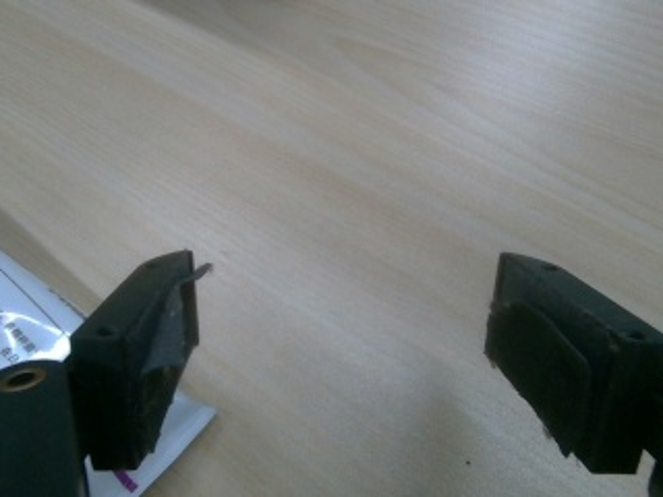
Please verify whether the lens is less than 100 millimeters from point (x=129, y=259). No
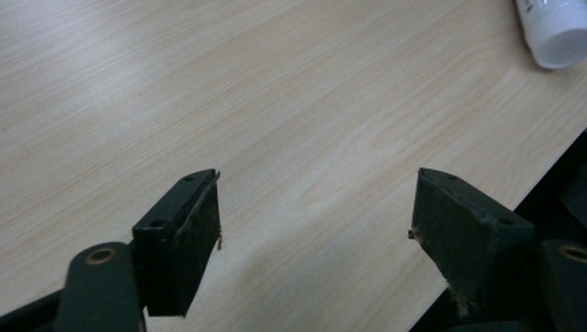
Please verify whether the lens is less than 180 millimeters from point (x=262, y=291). Yes
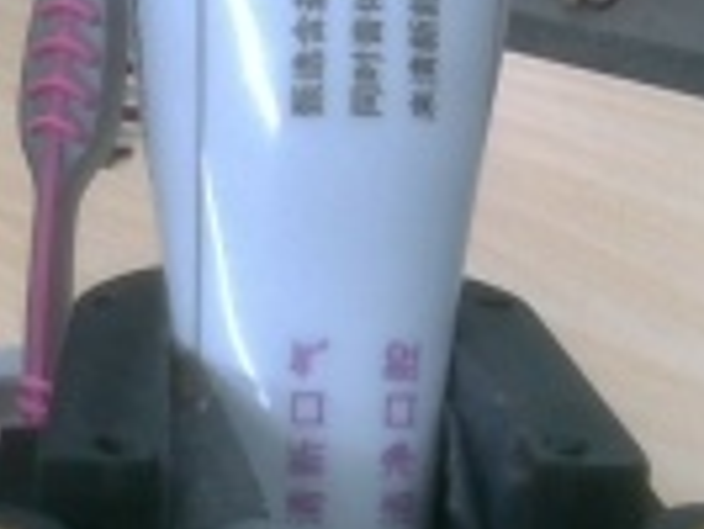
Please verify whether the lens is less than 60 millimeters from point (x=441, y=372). No
